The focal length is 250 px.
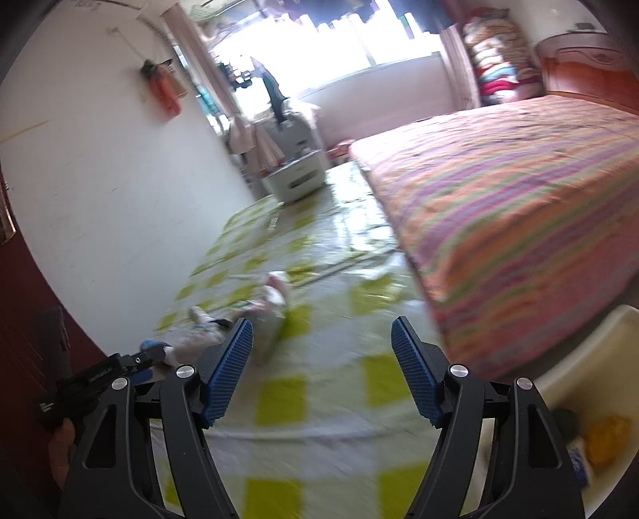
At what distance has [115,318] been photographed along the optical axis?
51.4cm

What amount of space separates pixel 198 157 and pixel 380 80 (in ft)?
6.979

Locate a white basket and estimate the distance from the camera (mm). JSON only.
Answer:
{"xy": [295, 182], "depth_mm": 731}

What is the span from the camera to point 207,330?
28.2 cm

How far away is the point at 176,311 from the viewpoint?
1.616 feet

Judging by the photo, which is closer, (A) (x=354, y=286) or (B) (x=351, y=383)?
(B) (x=351, y=383)

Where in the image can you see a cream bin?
(583,418)

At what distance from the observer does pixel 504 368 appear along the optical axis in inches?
12.92

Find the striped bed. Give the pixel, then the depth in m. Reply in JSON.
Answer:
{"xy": [519, 208], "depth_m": 0.265}

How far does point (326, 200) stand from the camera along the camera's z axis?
65.9 centimetres

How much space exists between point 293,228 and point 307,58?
8.291 feet

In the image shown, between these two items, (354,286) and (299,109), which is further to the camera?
(299,109)

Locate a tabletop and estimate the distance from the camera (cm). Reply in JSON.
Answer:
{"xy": [319, 403], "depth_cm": 19.4}

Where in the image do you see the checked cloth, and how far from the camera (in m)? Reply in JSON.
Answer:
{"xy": [279, 399], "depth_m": 0.213}

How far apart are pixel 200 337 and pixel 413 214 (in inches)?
15.93

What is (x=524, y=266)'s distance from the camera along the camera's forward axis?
25.8cm

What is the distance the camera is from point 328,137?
246.0 cm

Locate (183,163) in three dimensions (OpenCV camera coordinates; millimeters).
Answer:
(-701, -500, 1039)

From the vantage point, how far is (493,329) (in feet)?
0.940

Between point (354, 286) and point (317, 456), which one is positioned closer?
point (317, 456)

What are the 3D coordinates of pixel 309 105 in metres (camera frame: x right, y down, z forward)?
(-0.115, -1.521, 2.050)

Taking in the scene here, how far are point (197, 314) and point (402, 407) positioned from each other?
348 mm
